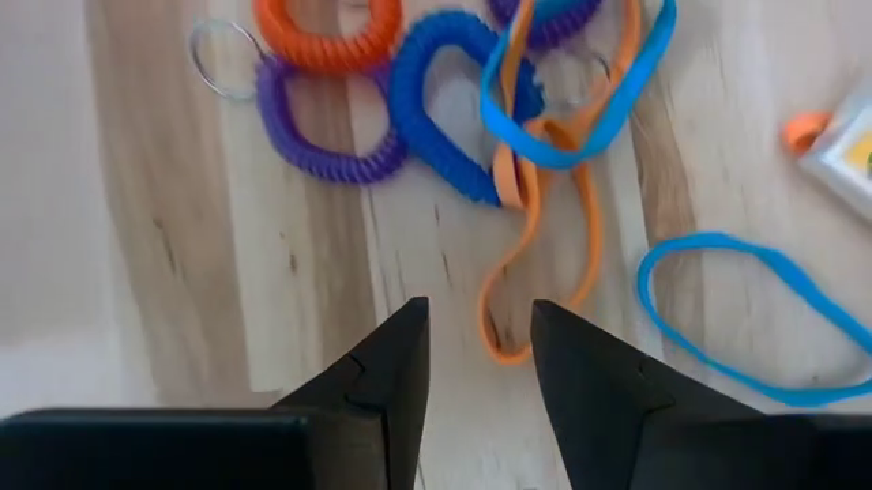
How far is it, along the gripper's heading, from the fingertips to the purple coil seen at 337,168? 0.04 meters.
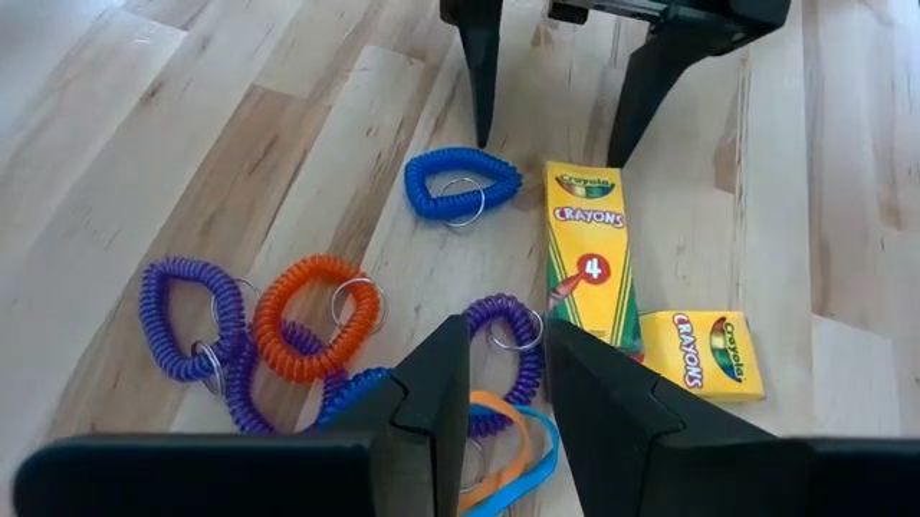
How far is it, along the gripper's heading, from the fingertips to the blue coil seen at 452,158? 0.14 meters.
